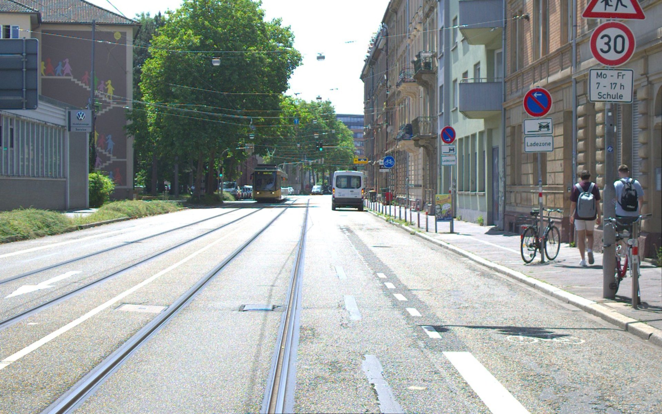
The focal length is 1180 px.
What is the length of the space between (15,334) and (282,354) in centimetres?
293

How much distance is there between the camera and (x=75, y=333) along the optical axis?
1215 cm

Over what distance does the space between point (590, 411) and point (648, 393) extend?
3.05 ft

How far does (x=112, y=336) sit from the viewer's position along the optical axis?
39.7 ft

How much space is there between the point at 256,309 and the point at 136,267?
761 cm

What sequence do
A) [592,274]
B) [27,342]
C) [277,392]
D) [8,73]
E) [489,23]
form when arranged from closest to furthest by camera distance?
[277,392], [27,342], [592,274], [489,23], [8,73]

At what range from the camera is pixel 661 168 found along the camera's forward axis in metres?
22.6

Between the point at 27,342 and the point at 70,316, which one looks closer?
the point at 27,342

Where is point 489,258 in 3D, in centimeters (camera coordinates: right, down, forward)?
(347, 120, 2547)

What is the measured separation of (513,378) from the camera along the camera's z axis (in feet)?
32.4

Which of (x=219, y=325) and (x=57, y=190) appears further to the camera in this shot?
(x=57, y=190)

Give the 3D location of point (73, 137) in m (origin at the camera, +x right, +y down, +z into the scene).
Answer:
(-14.03, -3.55, 64.89)

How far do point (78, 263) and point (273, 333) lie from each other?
11.3 m

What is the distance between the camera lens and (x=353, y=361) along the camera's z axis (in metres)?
10.6

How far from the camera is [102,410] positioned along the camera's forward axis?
815 cm

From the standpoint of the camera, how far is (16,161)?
53.2 meters

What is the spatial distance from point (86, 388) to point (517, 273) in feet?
43.7

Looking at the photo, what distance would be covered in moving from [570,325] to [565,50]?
61.1 ft

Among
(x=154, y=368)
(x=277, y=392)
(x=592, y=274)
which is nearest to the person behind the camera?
(x=277, y=392)

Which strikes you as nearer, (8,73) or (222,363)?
(222,363)

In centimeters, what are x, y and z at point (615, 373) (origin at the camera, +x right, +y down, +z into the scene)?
(247, 146, 1018)

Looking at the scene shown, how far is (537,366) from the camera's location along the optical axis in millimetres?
10511

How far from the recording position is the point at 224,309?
14.8 meters
